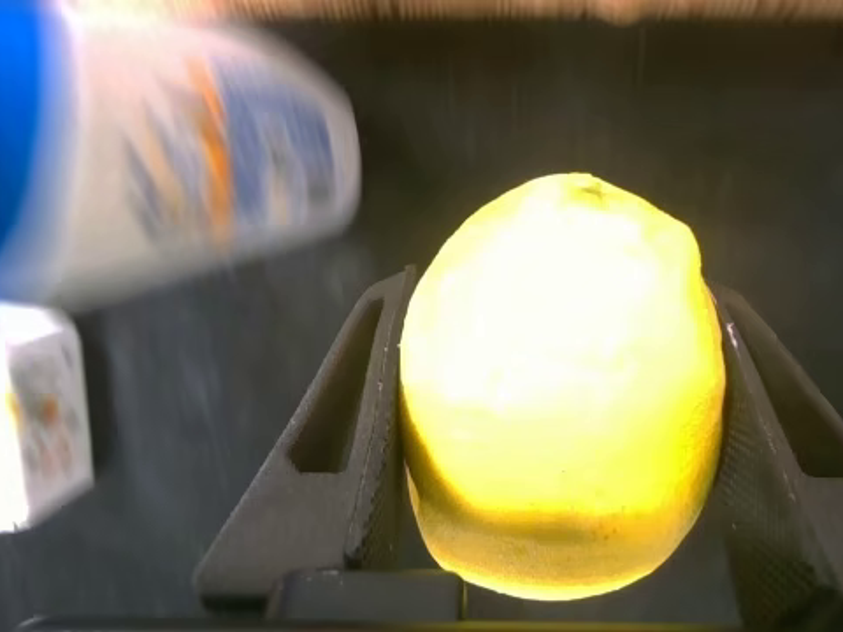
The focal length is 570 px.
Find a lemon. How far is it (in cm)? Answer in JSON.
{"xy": [564, 371], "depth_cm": 8.0}
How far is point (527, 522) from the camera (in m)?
0.086
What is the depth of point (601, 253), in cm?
8.5
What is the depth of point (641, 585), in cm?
25.4
